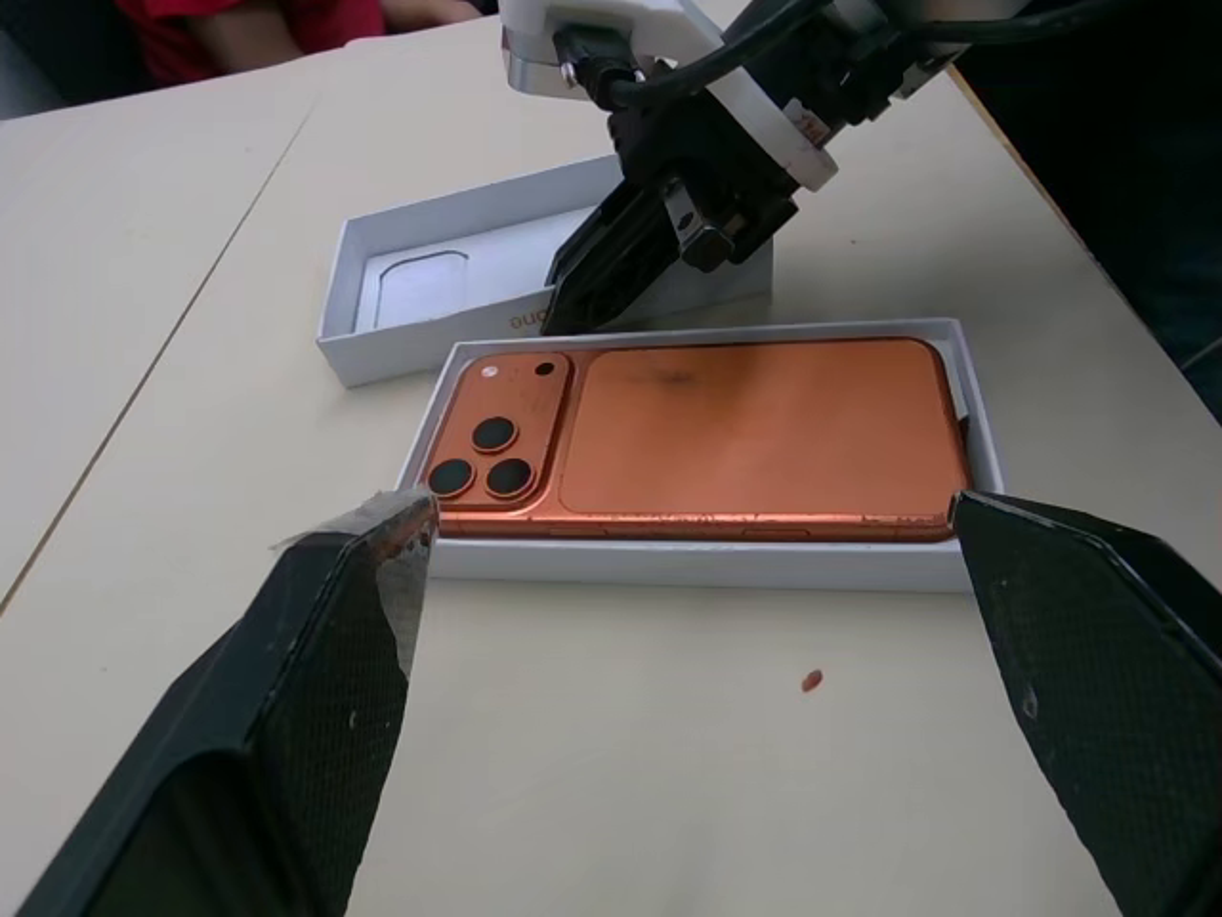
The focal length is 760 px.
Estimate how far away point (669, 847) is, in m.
0.164
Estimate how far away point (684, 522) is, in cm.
19.9
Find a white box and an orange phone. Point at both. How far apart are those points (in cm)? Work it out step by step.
White box: at (652, 558), depth ≈ 20.3 cm
Orange phone: at (795, 440), depth ≈ 21.0 cm
Offset across the image ≈ 5.2 cm
Depth offset = 21.0 - 20.3 = 0.7 cm
Straight-line distance = √(offset across the image² + depth offset²) = √(5.2² + 0.7²) = 5.2 cm
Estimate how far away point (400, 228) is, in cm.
35.8
